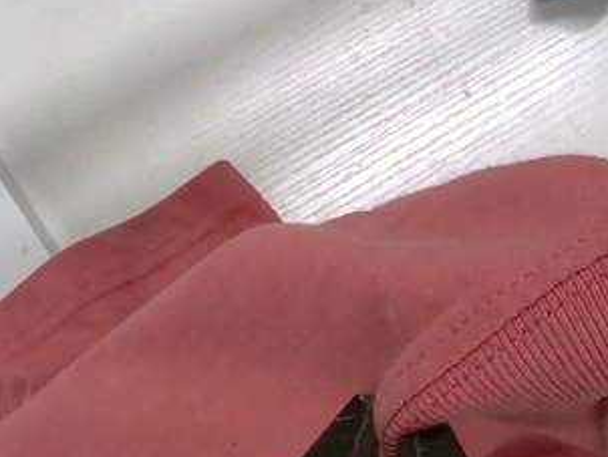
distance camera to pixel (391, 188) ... 324mm
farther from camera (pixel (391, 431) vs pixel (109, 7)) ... pixel (109, 7)
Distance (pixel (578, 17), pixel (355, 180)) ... 117mm
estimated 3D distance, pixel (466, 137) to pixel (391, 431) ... 224mm
